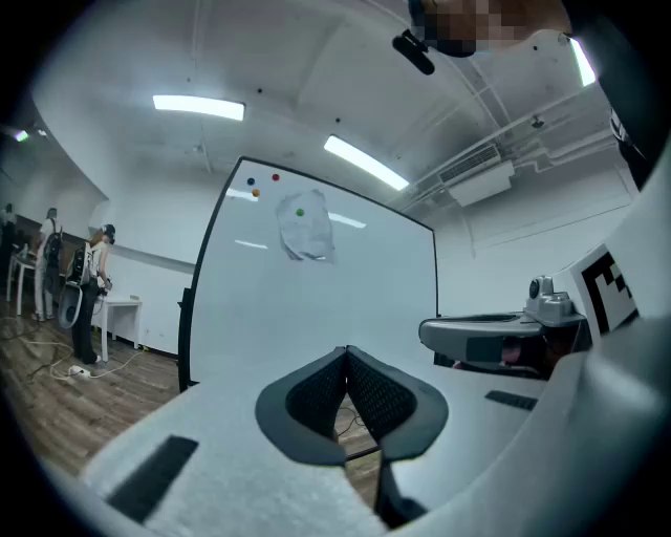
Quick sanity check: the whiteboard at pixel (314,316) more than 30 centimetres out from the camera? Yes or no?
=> yes
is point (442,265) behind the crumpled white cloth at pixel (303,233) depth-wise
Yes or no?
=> yes
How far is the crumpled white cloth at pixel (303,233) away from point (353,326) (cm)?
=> approximately 45.0 centimetres
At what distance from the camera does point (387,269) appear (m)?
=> approximately 0.793 metres
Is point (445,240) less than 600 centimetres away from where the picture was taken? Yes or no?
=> yes
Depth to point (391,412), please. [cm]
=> approximately 6.1 centimetres
